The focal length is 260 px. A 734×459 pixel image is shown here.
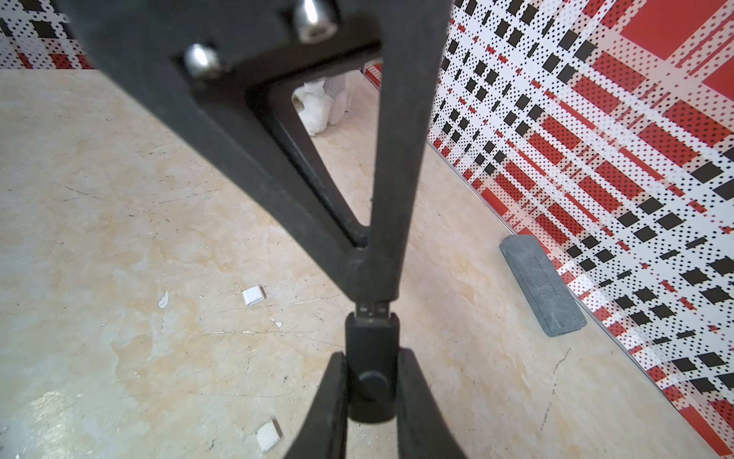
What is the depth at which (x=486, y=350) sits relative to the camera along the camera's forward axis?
356mm

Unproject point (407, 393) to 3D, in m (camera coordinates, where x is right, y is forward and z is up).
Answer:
(0.011, 0.072, -0.044)

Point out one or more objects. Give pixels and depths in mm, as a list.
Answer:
- grey case (542,284): 420 mm
- black usb drive (371,358): 90 mm

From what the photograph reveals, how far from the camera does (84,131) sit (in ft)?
1.15

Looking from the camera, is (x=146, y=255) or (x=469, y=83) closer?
(x=146, y=255)

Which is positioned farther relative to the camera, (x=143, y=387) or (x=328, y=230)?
(x=143, y=387)

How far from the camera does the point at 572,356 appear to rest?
39.8cm

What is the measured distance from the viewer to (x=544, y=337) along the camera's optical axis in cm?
40.1

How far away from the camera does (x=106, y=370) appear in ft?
0.74

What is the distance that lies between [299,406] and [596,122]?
57.0cm

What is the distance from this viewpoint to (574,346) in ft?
1.34

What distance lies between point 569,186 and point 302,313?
0.51m

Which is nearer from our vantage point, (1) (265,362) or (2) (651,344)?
(1) (265,362)

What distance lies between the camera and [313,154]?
0.264ft

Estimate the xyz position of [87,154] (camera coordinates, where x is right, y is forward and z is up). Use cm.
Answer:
(-36.6, 33.2, 8.6)

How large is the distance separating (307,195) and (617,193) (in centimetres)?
56.0

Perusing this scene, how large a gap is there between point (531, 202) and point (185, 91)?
24.13 inches

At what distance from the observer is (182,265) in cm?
29.5
